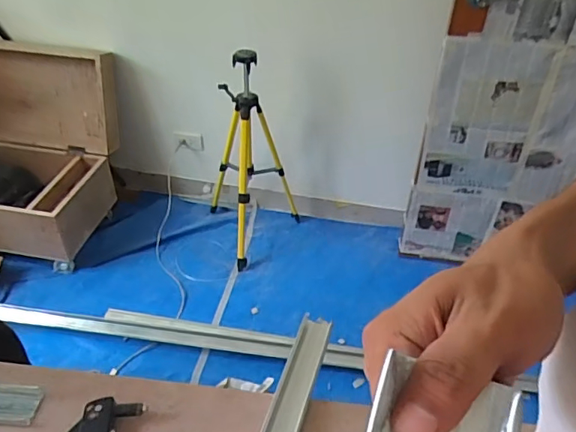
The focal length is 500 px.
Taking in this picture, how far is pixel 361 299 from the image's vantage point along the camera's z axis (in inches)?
72.21

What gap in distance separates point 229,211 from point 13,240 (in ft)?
2.871

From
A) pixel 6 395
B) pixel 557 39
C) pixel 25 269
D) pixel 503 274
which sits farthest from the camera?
pixel 25 269

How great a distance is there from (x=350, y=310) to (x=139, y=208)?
3.441 ft

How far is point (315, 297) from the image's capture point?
6.173 ft

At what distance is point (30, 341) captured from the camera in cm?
157.6

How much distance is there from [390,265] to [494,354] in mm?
1819

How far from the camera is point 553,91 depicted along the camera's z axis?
1485mm

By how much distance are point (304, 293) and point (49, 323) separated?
896 millimetres

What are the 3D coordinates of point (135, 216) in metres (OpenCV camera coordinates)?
(-0.667, 0.002, 2.153)

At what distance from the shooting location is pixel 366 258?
78.82 inches

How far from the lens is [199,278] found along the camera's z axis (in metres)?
1.898

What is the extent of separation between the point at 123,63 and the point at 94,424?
160.2cm

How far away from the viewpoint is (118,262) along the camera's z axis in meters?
1.955

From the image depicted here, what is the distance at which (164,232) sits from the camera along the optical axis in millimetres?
2103

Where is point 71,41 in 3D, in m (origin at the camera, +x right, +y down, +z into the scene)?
(-0.881, -0.709, 1.998)

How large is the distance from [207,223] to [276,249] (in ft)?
1.086

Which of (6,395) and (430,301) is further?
(6,395)

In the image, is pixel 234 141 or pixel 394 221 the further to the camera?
pixel 394 221

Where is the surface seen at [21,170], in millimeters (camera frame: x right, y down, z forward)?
(-1126, -191, 2067)

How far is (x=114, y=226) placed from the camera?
81.18 inches

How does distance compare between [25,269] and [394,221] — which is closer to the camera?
[25,269]

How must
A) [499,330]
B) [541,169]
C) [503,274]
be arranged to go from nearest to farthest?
[499,330] < [503,274] < [541,169]
